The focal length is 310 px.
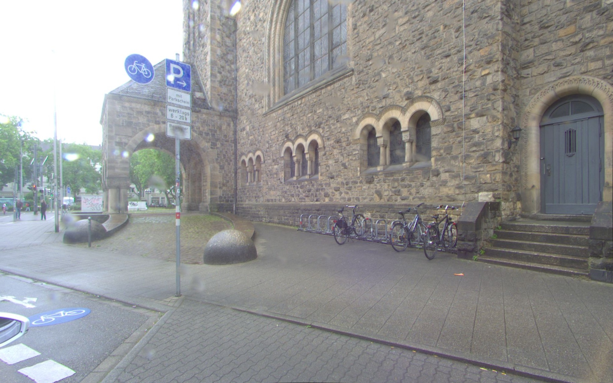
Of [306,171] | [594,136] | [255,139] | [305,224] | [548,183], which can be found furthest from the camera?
[255,139]

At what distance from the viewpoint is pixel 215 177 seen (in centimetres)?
1975

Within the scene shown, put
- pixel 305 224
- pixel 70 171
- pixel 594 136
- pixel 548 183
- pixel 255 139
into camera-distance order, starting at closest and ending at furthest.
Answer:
pixel 594 136, pixel 548 183, pixel 305 224, pixel 255 139, pixel 70 171

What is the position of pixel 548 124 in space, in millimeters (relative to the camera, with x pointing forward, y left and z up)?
(7721, -5939, 1727)

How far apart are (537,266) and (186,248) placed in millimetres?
8564

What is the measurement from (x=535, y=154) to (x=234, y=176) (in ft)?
53.8

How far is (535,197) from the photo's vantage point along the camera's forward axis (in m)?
7.72

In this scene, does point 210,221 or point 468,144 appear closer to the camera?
point 468,144

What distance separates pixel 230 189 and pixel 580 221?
17.3 meters

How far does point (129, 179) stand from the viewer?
16992 mm

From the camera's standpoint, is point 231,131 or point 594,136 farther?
point 231,131

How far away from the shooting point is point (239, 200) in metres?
20.0

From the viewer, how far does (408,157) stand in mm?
9655

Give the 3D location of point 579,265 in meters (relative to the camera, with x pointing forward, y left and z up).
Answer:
(5.46, -4.75, -1.15)

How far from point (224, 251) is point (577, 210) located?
820 cm

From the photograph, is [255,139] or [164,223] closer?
[164,223]

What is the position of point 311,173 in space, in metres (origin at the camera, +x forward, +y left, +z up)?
(14.00, -0.20, 1.01)

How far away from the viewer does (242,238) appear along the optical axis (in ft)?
24.8

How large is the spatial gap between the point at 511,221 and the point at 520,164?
150cm

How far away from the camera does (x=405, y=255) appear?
7564 millimetres

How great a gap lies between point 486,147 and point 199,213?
57.3ft

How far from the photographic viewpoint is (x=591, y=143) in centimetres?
707

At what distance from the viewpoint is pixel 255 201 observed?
59.9ft
